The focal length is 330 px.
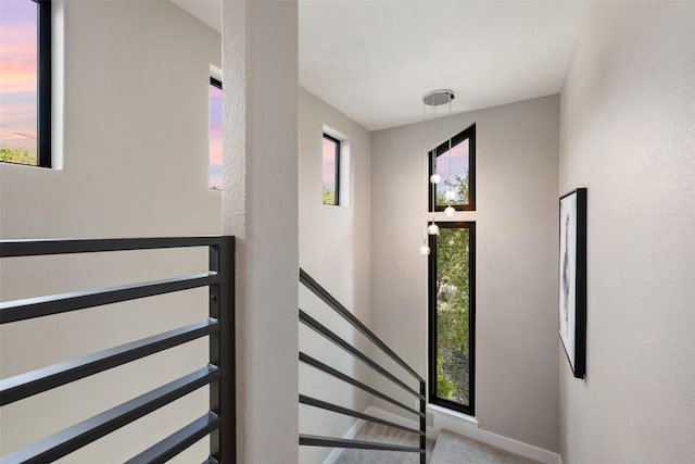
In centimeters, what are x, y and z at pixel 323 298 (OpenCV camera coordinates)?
(-8, 21, 103)

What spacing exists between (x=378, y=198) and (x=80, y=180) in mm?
3016

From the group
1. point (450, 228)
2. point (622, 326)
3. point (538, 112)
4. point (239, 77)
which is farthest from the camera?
point (450, 228)

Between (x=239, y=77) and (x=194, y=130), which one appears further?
(x=194, y=130)

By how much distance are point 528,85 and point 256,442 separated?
10.2 feet

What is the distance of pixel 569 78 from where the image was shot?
2389 mm

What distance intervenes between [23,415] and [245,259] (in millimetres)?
1154

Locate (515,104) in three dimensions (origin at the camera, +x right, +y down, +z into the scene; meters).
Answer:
(1.59, -1.21, 3.13)

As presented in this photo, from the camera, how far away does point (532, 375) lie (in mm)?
3045

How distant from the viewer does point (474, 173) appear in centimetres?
344

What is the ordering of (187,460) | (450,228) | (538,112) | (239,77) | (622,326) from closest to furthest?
(239,77), (622,326), (187,460), (538,112), (450,228)

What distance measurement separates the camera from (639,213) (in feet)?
3.34

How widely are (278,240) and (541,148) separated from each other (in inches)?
120

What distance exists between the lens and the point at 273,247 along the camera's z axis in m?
0.81

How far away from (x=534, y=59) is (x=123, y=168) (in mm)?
2628

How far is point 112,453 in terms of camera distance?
1.41 metres

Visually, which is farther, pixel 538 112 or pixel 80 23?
pixel 538 112

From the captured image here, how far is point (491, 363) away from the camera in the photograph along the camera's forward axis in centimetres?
328

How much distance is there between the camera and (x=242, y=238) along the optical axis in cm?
76

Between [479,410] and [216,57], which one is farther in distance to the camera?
[479,410]

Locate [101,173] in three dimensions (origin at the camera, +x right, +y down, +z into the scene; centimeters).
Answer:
(-104, -25, 139)

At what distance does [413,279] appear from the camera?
12.3 ft

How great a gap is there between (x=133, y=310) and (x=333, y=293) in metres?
1.99
